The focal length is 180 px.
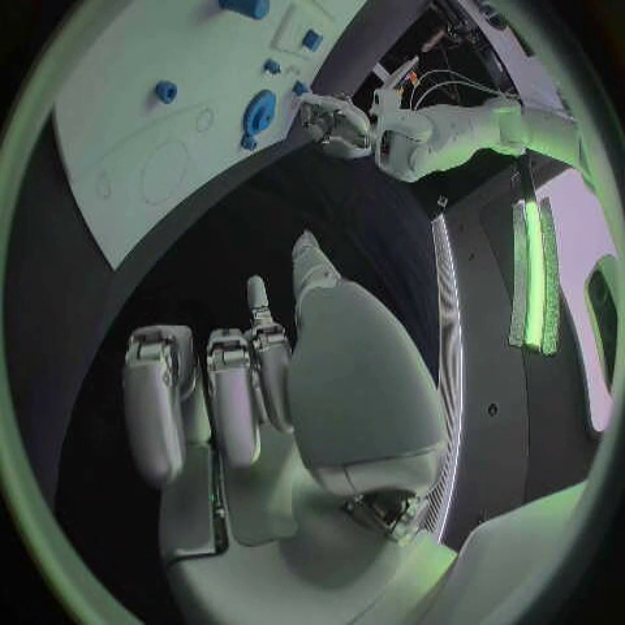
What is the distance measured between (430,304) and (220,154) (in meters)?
1.724

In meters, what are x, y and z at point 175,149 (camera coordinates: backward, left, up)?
(-0.118, 0.136, 0.134)

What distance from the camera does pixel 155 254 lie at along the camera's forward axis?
0.196 meters

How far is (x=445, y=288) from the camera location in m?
1.499

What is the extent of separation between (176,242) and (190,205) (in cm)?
5.5

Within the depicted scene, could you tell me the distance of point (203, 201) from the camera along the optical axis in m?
0.252

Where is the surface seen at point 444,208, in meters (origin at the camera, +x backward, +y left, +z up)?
(-1.963, -2.050, 1.238)

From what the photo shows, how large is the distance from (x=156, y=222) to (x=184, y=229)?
3.28 inches

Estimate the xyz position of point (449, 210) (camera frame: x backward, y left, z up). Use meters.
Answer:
(-1.879, -2.073, 1.191)

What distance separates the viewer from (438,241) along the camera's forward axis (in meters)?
1.837

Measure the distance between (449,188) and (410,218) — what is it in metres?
1.176

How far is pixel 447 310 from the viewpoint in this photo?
54.98 inches

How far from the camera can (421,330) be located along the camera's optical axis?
118.7 cm

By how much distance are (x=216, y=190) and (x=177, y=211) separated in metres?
0.092

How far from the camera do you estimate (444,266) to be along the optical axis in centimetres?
162.0

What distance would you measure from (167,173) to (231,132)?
101 millimetres

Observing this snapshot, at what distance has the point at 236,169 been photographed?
28.6 cm

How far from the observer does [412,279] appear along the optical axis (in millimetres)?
1253
